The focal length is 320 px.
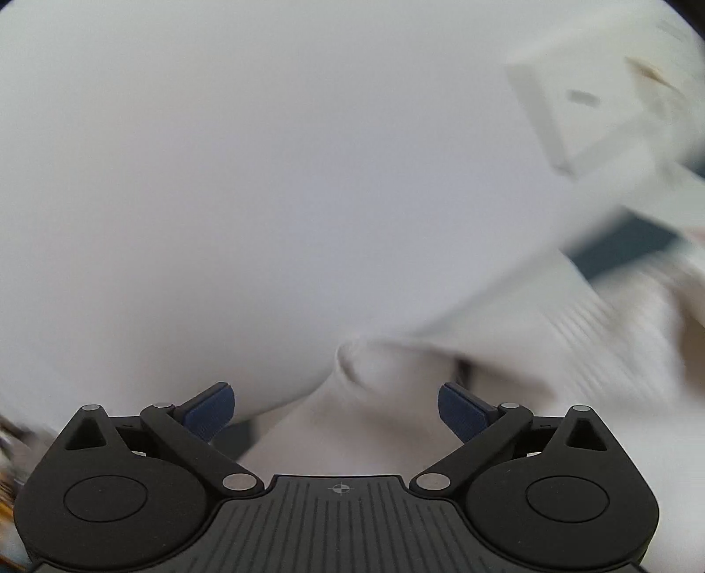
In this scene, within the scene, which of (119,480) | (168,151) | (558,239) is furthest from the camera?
(558,239)

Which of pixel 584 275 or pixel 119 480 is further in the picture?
pixel 584 275

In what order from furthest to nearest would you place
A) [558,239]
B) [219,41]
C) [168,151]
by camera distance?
[558,239]
[168,151]
[219,41]

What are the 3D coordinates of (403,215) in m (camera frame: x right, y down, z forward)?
(0.041, -0.061, 0.212)

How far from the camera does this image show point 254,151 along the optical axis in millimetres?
181

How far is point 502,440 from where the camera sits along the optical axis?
6.9 centimetres

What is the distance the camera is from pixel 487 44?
13.7 cm

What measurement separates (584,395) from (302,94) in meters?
0.25

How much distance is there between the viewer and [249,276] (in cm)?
23.7

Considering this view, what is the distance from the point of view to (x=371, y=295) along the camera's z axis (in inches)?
9.93

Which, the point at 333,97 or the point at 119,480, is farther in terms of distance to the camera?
the point at 333,97

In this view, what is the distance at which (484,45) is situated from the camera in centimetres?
13.8

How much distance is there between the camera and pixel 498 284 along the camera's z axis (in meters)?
0.25

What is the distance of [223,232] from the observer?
0.21m

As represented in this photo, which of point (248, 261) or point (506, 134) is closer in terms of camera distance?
point (506, 134)

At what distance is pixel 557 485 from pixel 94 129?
0.28 meters

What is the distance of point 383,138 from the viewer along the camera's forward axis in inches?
7.07

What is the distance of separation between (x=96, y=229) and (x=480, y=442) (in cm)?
27.5

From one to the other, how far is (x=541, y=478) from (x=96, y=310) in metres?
0.34

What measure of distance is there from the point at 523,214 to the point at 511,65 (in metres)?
0.11

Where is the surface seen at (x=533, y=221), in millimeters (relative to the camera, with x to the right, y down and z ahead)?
(143, -64, 211)

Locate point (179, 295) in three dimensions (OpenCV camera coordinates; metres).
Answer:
(-0.131, -0.009, 0.244)

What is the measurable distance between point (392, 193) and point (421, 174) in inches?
0.88
